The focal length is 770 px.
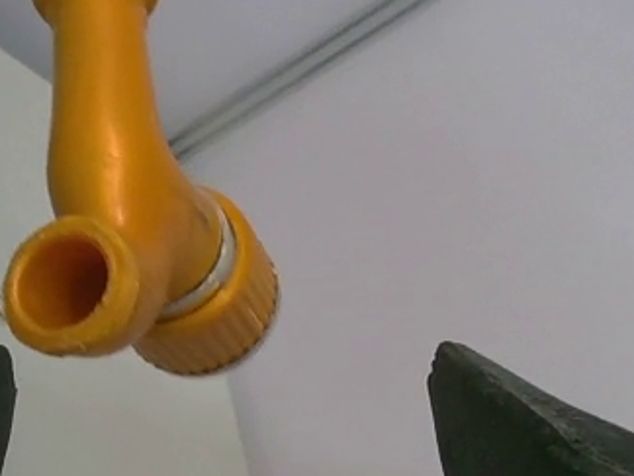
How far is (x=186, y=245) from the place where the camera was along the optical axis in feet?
0.444

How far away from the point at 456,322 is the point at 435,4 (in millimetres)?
407

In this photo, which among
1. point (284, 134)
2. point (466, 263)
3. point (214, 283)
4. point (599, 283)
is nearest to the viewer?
point (214, 283)

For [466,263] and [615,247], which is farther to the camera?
[466,263]

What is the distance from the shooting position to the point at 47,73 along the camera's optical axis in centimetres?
90.5

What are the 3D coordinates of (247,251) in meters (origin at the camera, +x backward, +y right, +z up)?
(-0.156, -0.014, -0.003)

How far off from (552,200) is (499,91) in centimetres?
15.0

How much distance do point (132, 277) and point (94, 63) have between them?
46mm

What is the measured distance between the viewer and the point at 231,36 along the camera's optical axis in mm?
958

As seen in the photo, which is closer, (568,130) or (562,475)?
(562,475)

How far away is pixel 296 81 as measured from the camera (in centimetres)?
101.8

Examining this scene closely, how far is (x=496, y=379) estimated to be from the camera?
4.91 inches

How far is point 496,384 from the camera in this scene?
0.402ft

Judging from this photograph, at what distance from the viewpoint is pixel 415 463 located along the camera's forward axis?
2.505 feet

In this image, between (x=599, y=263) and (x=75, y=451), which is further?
(x=599, y=263)

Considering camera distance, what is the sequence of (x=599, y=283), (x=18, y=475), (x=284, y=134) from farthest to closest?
(x=284, y=134), (x=599, y=283), (x=18, y=475)

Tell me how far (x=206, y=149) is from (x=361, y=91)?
0.765 ft

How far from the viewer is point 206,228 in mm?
144

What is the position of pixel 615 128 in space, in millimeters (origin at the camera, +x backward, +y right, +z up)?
(-802, 294, 108)

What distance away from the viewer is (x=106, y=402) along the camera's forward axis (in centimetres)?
66.9

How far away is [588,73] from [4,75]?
1.999ft

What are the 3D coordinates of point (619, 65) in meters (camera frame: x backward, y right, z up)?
(-0.826, 0.306, 0.175)

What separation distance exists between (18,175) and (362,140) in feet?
1.361
